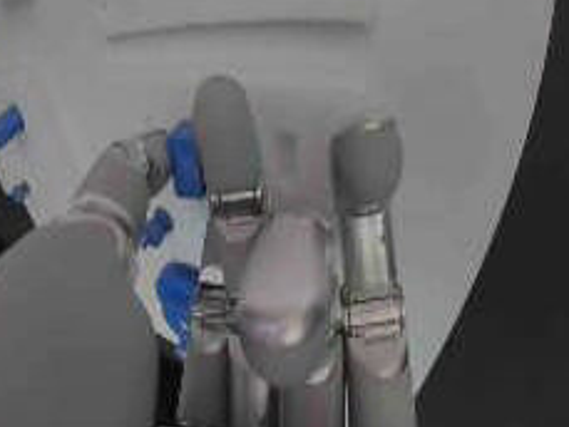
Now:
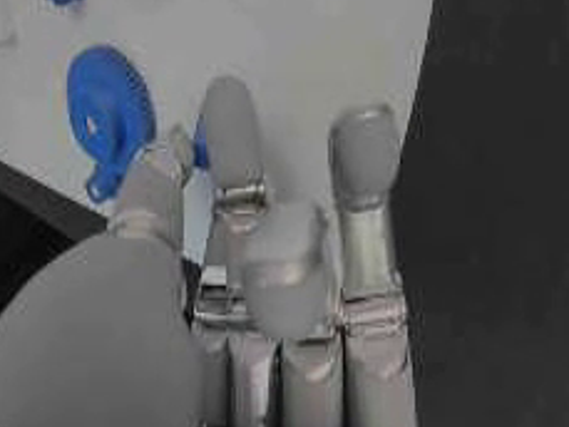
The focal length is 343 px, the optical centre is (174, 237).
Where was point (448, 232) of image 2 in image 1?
[462, 403]
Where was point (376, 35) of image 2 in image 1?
[420, 315]
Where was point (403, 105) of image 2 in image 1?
[434, 350]
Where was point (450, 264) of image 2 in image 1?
[464, 418]
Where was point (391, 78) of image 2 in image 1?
[427, 337]
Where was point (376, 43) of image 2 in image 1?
[419, 319]
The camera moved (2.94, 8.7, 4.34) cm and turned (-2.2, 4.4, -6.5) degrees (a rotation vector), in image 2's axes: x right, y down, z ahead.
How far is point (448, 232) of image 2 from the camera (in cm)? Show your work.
Match in image 1: (462, 403)
Lens distortion: too large to triangulate
Depth ≈ 11.2 cm
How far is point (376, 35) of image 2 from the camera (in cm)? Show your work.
Match in image 1: (420, 315)
Lens distortion: too large to triangulate
Depth ≈ 9.3 cm
